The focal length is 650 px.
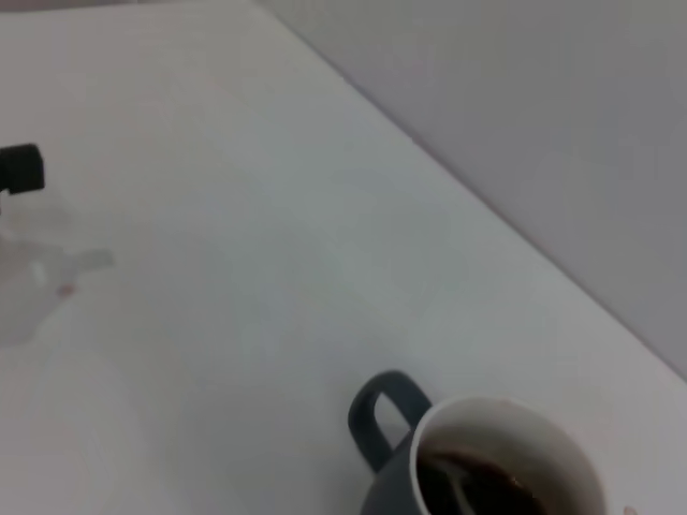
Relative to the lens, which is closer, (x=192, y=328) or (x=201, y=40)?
(x=192, y=328)

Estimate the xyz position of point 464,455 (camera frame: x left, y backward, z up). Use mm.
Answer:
(-47, -273, -82)

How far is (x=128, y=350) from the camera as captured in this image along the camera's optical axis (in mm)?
346

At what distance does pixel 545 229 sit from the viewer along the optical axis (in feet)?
1.532

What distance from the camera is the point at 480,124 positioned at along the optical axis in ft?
1.588

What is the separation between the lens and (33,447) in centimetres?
29.9

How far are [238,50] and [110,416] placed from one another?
0.390m

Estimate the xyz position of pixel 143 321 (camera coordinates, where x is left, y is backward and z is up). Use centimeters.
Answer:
(11.5, -36.1, -3.4)

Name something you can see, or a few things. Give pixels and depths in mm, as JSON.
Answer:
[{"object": "liquid", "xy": [468, 488], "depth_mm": 269}]

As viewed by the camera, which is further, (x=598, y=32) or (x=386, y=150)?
(x=386, y=150)

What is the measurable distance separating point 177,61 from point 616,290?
0.399 meters

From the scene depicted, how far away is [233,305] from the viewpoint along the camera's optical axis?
38.3 centimetres

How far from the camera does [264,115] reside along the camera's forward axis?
1.752 feet

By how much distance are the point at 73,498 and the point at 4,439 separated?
0.044 meters

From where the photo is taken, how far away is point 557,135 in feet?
1.412

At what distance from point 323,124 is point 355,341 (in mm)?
228

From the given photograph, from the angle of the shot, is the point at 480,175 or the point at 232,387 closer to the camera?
the point at 232,387

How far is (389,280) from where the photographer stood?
0.426 m
